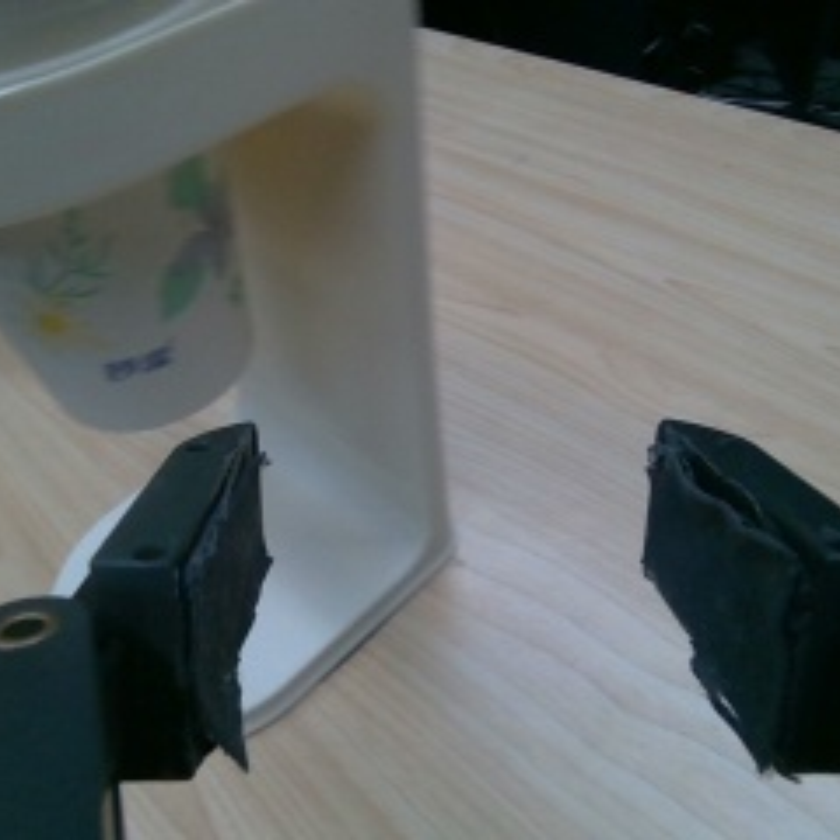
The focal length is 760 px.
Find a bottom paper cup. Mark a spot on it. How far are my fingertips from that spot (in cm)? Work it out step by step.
Where the fingertips would meet: at (450, 478), depth ≈ 11.2 cm
Bottom paper cup: at (124, 306), depth ≈ 15.4 cm
Forward = object depth − fingertip depth = 15.4 − 11.2 = 4.2 cm
Right of the fingertips ≈ -6.3 cm
Down from the fingertips ≈ -3.2 cm
Straight-line distance = √(forward² + right² + down²) = √(4.2² + (-6.3)² + (-3.2)²) = 8.2 cm
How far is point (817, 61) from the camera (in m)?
1.565
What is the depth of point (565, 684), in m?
0.227
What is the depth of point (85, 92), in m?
0.115
